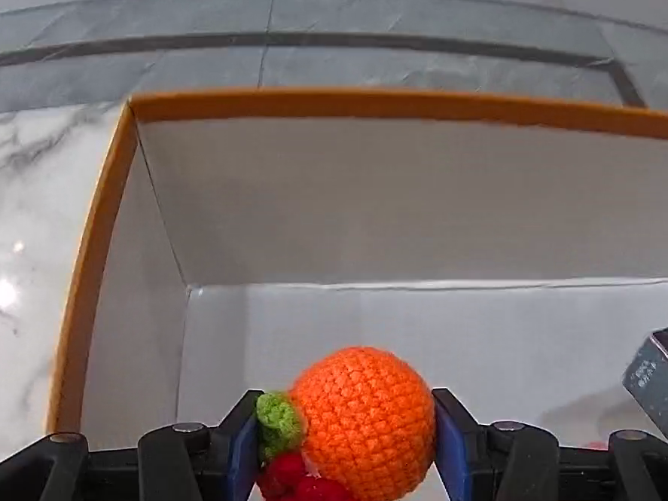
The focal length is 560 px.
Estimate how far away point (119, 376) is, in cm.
15.9
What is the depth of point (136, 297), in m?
0.181
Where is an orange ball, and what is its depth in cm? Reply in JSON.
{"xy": [363, 404], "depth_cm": 12.3}
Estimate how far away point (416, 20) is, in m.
1.139
